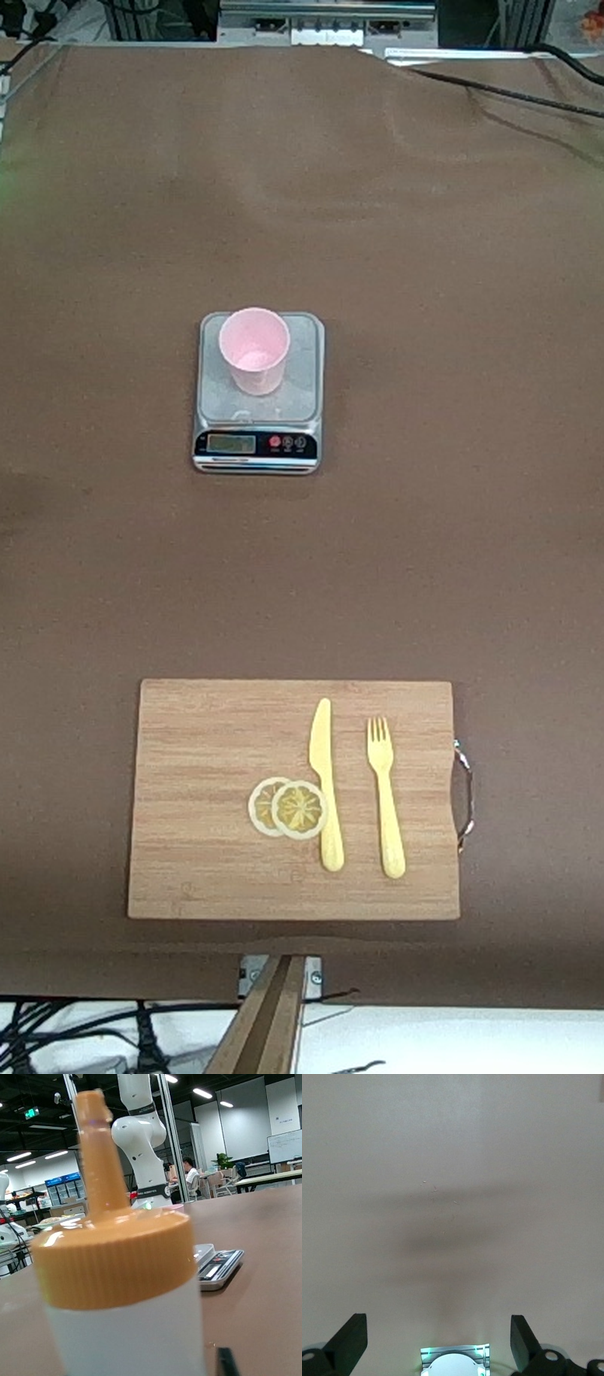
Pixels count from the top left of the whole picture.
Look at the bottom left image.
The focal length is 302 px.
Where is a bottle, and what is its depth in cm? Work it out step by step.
Location: (125, 1320)
Endpoints: (38, 1278), (193, 1257)
Size in the image = √((193 - 38)² + (1278 - 1257)²) = 156 px
Real size ≈ 5.4 cm
Distance from the camera = focal length × real size / size in the image = 302 × 5.4 / 156 = 10.5 cm
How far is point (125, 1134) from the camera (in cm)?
99.8
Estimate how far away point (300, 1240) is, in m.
0.597
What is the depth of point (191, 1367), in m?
0.114
